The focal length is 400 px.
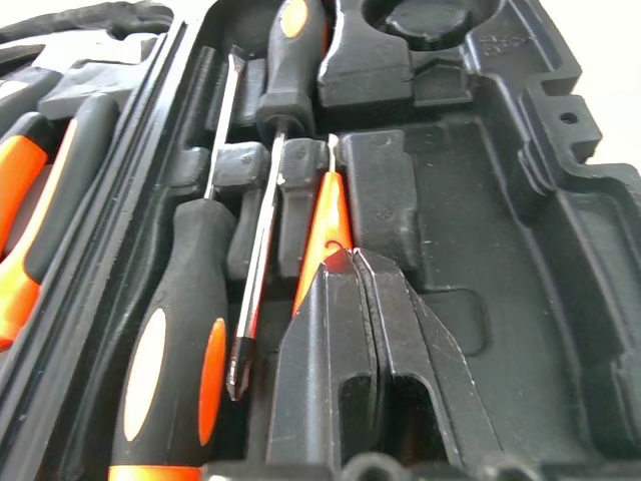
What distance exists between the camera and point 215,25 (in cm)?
18.5

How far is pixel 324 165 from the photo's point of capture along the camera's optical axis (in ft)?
0.414

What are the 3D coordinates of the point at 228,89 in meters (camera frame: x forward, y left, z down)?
(0.164, 0.037, -0.064)

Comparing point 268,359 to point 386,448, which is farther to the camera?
point 268,359

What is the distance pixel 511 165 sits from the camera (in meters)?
0.122

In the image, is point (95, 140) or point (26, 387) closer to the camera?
point (26, 387)

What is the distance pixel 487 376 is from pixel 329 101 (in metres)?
0.106

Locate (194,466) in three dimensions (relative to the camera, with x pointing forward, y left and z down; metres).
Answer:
(0.087, 0.027, 0.049)

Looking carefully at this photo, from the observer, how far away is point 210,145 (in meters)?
0.154

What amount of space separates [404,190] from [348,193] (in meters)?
0.017

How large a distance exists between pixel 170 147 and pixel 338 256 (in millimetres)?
84

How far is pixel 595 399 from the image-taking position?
0.286ft

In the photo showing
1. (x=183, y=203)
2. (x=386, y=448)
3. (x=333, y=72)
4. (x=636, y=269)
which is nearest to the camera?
(x=386, y=448)

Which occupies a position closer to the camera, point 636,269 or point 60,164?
point 636,269

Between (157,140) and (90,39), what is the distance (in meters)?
0.115

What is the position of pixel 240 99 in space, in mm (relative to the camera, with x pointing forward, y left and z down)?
(163, 32, -59)

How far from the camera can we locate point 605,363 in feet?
0.279

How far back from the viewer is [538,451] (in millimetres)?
88

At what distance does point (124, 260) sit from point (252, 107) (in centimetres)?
7.9

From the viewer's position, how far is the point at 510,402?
0.094 m

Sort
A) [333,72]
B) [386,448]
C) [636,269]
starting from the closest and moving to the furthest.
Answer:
1. [386,448]
2. [636,269]
3. [333,72]

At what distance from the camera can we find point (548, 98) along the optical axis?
115 mm

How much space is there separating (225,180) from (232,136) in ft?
0.118
